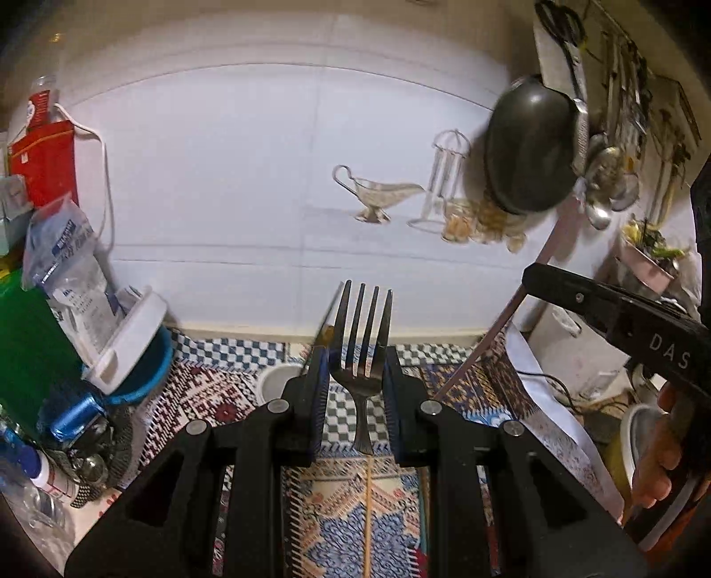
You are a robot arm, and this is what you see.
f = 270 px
Question: Pixel (389, 170): how much farther than pixel (301, 445) in centimeters? Answer in a sentence.
Answer: Seen from the camera, pixel (389, 170) lies further off than pixel (301, 445) by about 28.5 cm.

Question: From the camera, how far is pixel (289, 304) in centimeters? Answer in a sentence.
Answer: Along the camera's viewing axis, pixel (289, 304) is 44.9 cm out.

Question: camera to pixel (293, 124) distance pls
Use centimeters. Answer in a sentence.
Answer: The estimated depth of pixel (293, 124) from the camera is 29.7 cm.

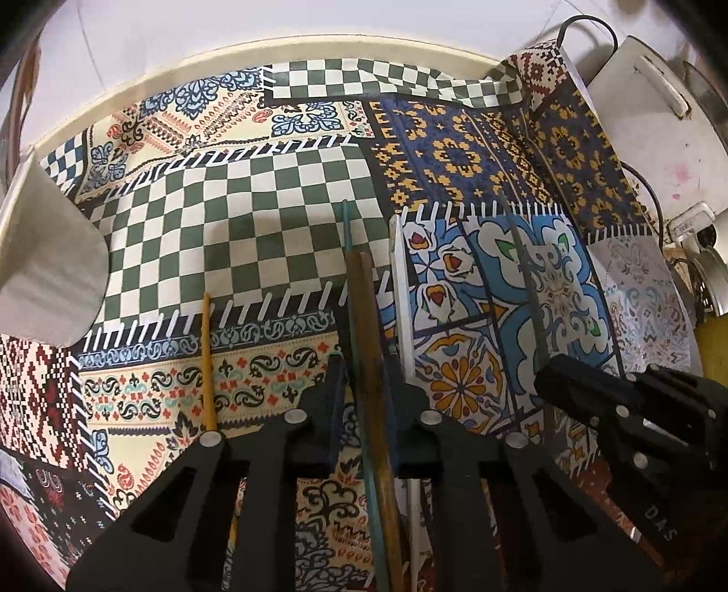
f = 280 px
Question: From the camera, how far is pixel (292, 313) in centimeters? Answer in a sentence.
Answer: Along the camera's viewing axis, pixel (292, 313) is 13.1 cm out.

Question: camera to pixel (202, 384) distance pls
Use centimeters. Answer in a sentence.
Answer: The estimated depth of pixel (202, 384) from the camera is 11.4 cm.

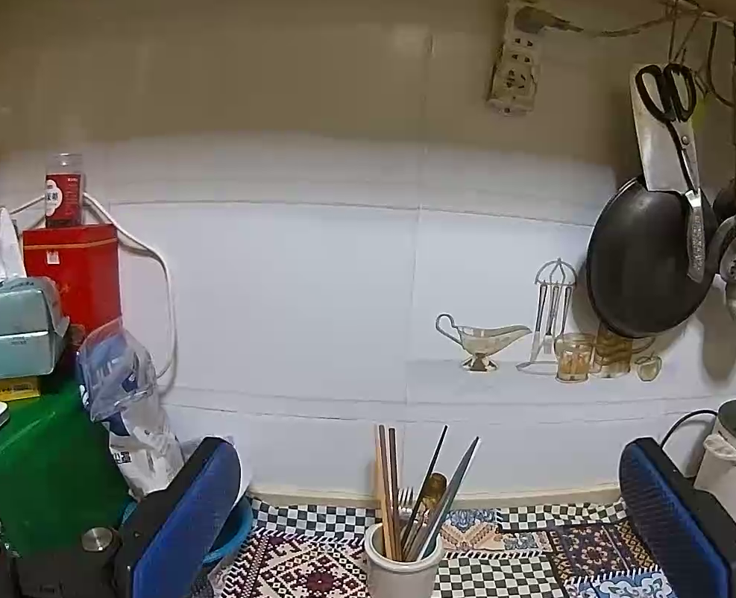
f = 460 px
Question: From the camera, how far is pixel (137, 419) in centimeters? Answer in a sentence.
Answer: Along the camera's viewing axis, pixel (137, 419) is 45.7 cm out.

Question: camera to pixel (688, 171) distance pls
Use centimeters. Answer in a sentence.
Answer: The estimated depth of pixel (688, 171) from the camera is 45.4 cm.

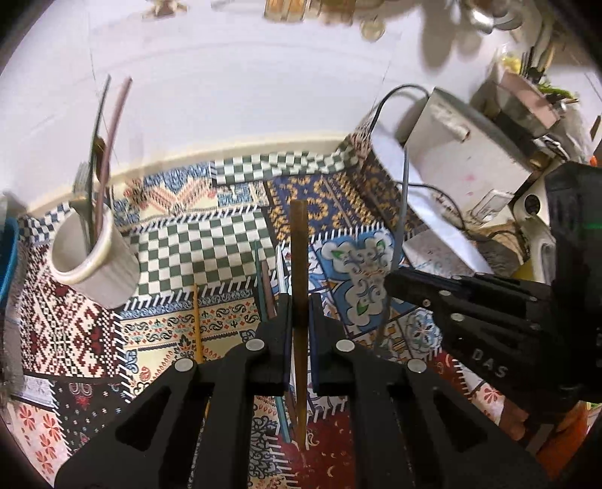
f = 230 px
Question: From the camera, how far is pixel (336, 283) in centimeters? Answer in a sentence.
Answer: Along the camera's viewing axis, pixel (336, 283) is 27.2 cm out.

Question: camera to pixel (279, 236) distance pls
Use centimeters. Answer in a sentence.
Answer: The estimated depth of pixel (279, 236) from the camera is 29.5 cm.

